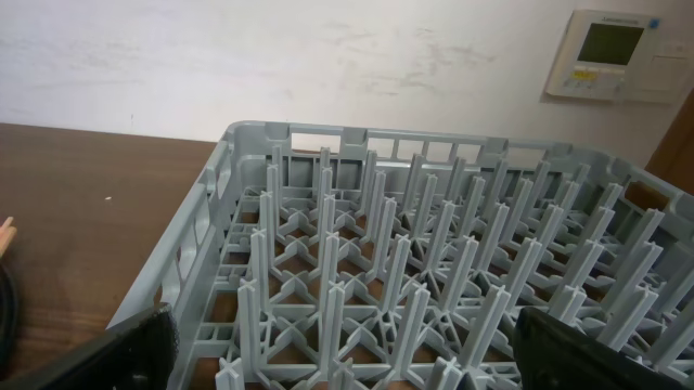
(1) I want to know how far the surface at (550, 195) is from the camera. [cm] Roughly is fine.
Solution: I'd estimate 50 centimetres.
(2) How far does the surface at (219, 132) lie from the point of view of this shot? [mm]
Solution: Looks like 612 millimetres.
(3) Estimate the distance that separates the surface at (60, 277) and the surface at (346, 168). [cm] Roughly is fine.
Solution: Around 32 centimetres, point to point.
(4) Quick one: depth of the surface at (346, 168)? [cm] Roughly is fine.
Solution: About 47 centimetres.
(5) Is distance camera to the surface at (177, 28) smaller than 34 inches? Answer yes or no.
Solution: Yes.
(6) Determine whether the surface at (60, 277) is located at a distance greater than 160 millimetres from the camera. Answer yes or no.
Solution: Yes.
